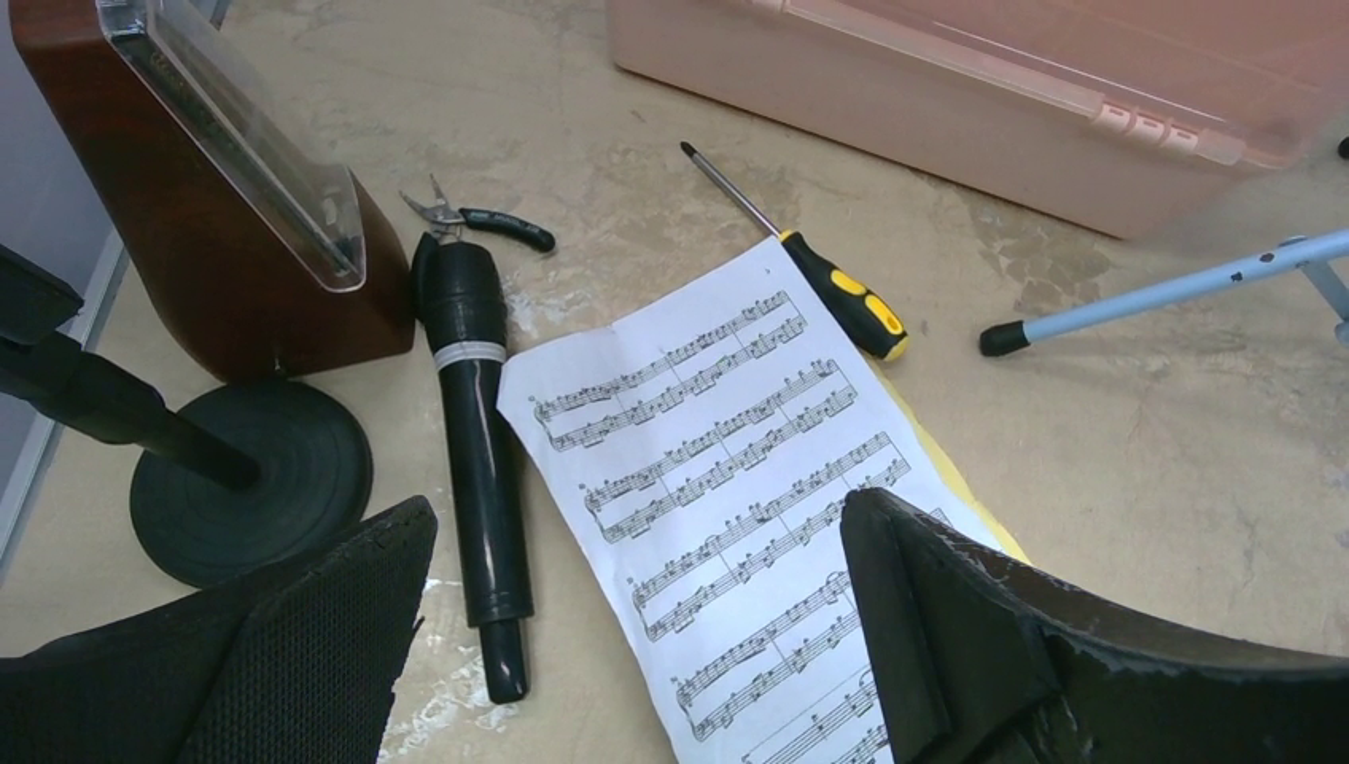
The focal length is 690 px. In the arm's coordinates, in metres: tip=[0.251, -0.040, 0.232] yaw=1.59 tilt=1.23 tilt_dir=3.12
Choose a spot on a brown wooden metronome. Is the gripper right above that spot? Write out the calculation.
Brown wooden metronome: pixel (255, 229)
Going straight down, the gripper lands at: (617, 598)
Offset right in the image: about -0.158 m
Offset up in the image: about 0.134 m
Image right, in the arm's axes = (cos(yaw), sin(yaw)) = (cos(1.59), sin(1.59)) = (-0.019, 1.000)
Image up, in the arm's axes = (-sin(yaw), cos(yaw)) = (-1.000, -0.019)
Move = offset right * image right + offset up * image up = -0.158 * (-0.019, 1.000) + 0.134 * (-1.000, -0.019) = (-0.131, -0.161) m
Goal = tip + move = (0.251, -0.040) + (-0.131, -0.161) = (0.120, -0.201) m
Length of the move = sqrt((-0.131)^2 + (-0.161)^2) = 0.208 m
Lined up (within 0.02 m)? 0.208 >= 0.02, so no
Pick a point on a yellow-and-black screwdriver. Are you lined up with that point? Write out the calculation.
Yellow-and-black screwdriver: pixel (874, 327)
Going straight down, the gripper lands at: (617, 598)
Offset right in the image: about 0.142 m
Offset up in the image: about 0.154 m
Image right, in the arm's axes = (cos(yaw), sin(yaw)) = (cos(1.59), sin(1.59)) = (-0.019, 1.000)
Image up, in the arm's axes = (-sin(yaw), cos(yaw)) = (-1.000, -0.019)
Move = offset right * image right + offset up * image up = 0.142 * (-0.019, 1.000) + 0.154 * (-1.000, -0.019) = (-0.157, 0.139) m
Goal = tip + move = (0.251, -0.040) + (-0.157, 0.139) = (0.094, 0.099) m
Length of the move = sqrt((-0.157)^2 + 0.139^2) = 0.210 m
Lined up (within 0.02 m)? 0.210 >= 0.02, so no
